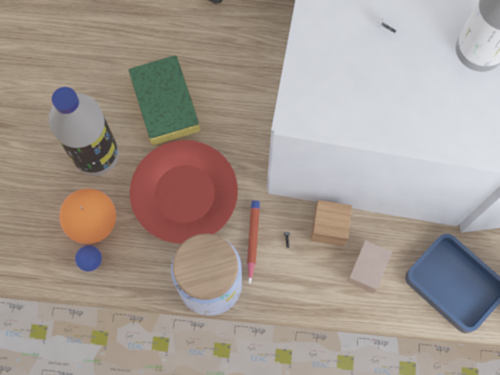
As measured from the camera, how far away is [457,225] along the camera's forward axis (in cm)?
104.5

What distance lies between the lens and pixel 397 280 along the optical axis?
3.371ft

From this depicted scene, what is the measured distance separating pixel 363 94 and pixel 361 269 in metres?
0.255

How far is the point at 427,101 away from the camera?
85.8 centimetres

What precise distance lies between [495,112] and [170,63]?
1.518ft

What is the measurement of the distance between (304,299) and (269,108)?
0.280m

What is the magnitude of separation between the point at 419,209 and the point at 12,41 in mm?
641

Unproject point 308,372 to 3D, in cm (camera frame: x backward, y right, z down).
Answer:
(-186.1, 14.2, 45.2)

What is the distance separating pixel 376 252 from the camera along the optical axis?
1.006 metres

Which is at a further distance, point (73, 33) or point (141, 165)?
point (73, 33)

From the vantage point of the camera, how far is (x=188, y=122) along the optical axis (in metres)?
1.060

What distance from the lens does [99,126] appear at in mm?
949

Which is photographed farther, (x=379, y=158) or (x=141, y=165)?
(x=141, y=165)

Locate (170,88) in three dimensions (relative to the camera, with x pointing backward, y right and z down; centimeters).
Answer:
(-107.5, -11.2, -14.0)

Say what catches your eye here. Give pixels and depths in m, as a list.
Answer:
- ball (88,258): 1.000 m
- bottle (83,131): 0.933 m

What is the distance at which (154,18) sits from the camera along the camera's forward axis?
1.144 meters

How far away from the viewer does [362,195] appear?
997 millimetres

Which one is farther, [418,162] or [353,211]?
[353,211]
